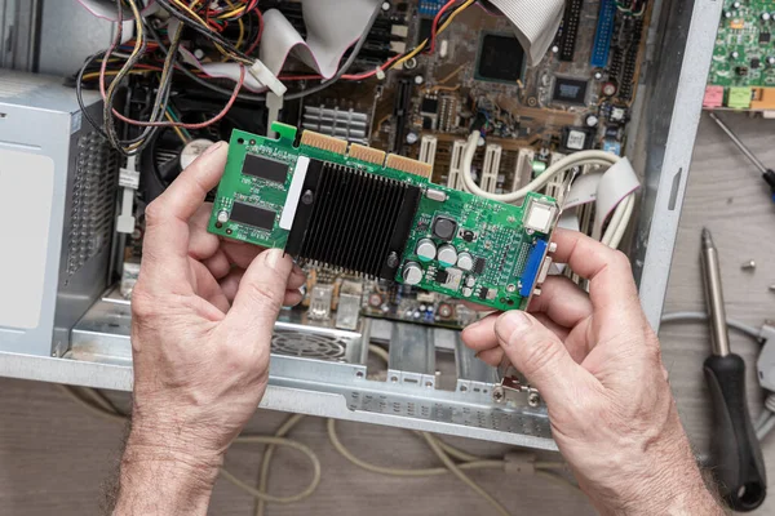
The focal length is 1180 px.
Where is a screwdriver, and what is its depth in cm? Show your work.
Pixel: (730, 403)
Endpoints: (704, 230), (745, 511)
Span in pixels = √((745 − 704)² + (511 − 230)²) = 284 px
Real span ≈ 19.6 cm
Distance from the camera = focal length × real span / span in pixels = 1180 × 19.6 / 284 = 81.4 cm
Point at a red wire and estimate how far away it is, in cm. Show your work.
Pixel: (190, 125)
Endpoints: (116, 118), (244, 83)
Span in pixels = √((244 − 116)² + (118 − 83)²) = 133 px
Real span ≈ 7.5 cm
Distance from the camera = focal length × real span / span in pixels = 1180 × 7.5 / 133 = 66.5 cm
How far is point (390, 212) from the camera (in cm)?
65.0
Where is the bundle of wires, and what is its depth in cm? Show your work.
Pixel: (547, 177)
Endpoints: (463, 159), (634, 207)
Span in pixels = √((634 − 463)² + (207 − 159)²) = 178 px
Real span ≈ 10.7 cm
Distance from the camera = focal length × real span / span in pixels = 1180 × 10.7 / 178 = 70.9 cm
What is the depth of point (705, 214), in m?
0.828
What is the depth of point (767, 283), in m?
0.837
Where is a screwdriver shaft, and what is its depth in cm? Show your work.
Pixel: (739, 143)
Endpoints: (709, 112), (766, 172)
Span in pixels = √((766 − 709)² + (172 − 112)²) = 83 px
Real span ≈ 5.7 cm
Distance from the camera = focal length × real span / span in pixels = 1180 × 5.7 / 83 = 81.0 cm
